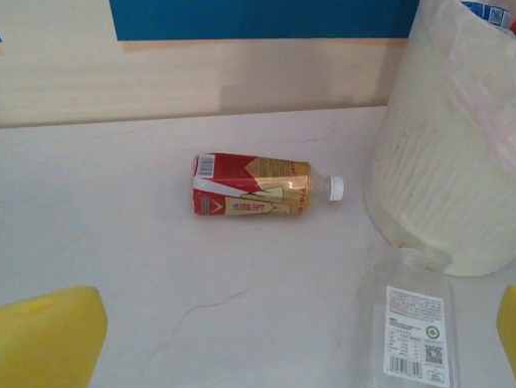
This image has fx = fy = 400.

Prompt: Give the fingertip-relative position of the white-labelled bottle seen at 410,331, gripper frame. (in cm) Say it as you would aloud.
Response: Eleven centimetres to the right, then twenty-four centimetres down, then twenty centimetres forward

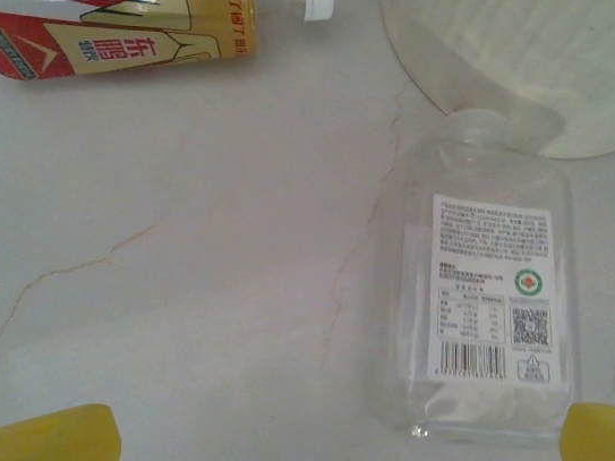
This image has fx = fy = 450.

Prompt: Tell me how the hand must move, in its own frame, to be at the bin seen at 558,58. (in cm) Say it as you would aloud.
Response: Ten centimetres to the right, then seven centimetres up, then fifteen centimetres forward

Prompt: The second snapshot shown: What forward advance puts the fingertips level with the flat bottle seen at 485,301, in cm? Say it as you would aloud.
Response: Ten centimetres

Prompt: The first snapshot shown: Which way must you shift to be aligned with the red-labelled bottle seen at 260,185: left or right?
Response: Left

